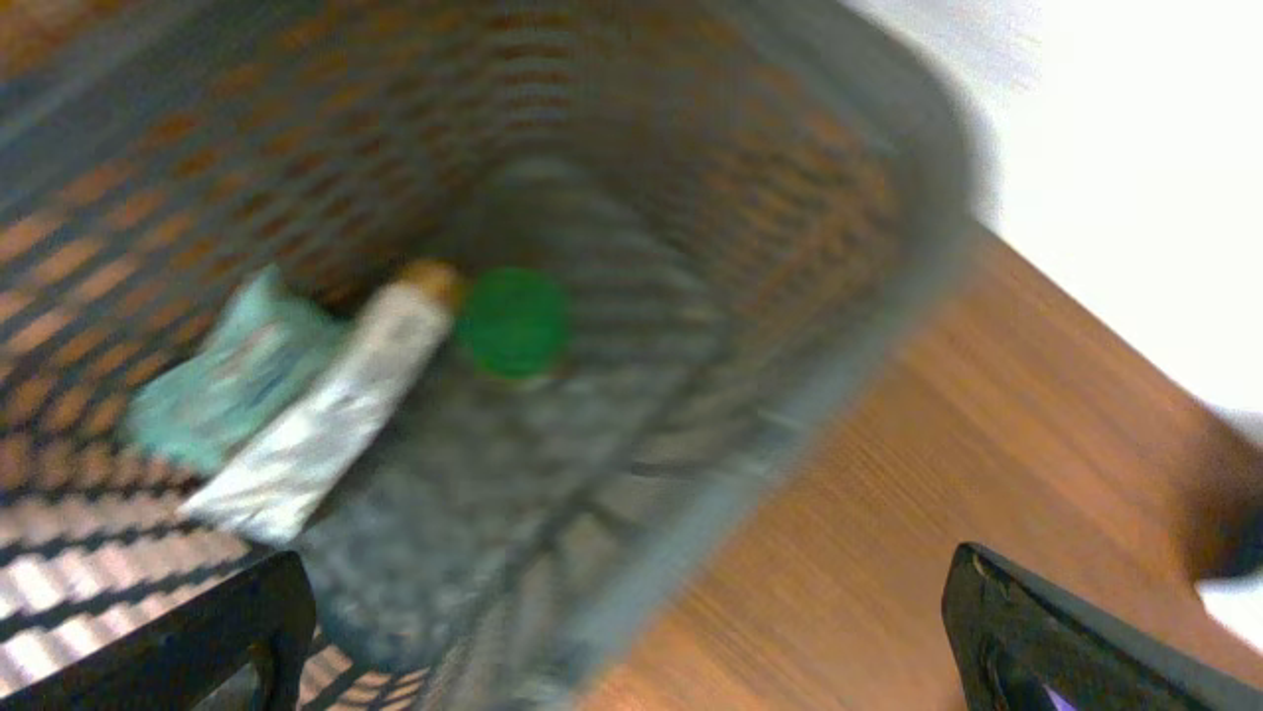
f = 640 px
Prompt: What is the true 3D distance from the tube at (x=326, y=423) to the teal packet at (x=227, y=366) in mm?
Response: 65 mm

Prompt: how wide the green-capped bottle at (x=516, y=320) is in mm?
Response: 70 mm

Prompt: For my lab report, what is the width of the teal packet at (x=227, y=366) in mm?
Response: 58 mm

